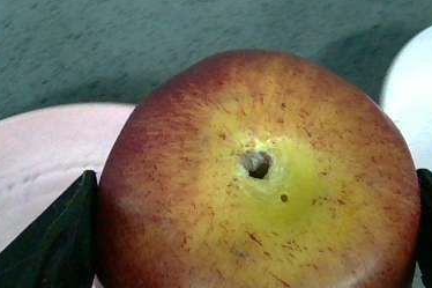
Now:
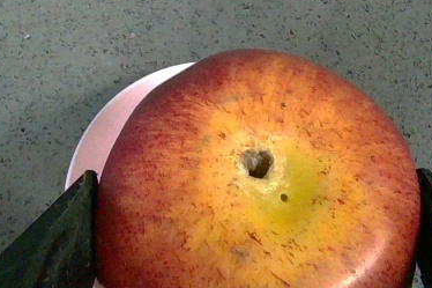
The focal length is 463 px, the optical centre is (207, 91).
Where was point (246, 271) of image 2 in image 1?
moved
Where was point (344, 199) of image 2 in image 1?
moved
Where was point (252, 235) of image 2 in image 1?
moved
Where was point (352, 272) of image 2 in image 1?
moved
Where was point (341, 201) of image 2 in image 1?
moved
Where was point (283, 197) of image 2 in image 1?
moved
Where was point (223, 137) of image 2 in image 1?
moved
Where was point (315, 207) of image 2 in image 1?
moved
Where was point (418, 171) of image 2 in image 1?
on the gripper
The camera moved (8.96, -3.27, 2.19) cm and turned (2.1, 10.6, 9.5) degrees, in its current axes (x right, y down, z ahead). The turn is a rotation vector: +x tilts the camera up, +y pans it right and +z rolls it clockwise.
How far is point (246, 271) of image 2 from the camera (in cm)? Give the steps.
Match in image 1: it moved, so can't triangulate
Estimated depth ≈ 7.6 cm
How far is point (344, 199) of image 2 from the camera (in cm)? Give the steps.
Match in image 1: it moved, so can't triangulate
Estimated depth ≈ 8.2 cm
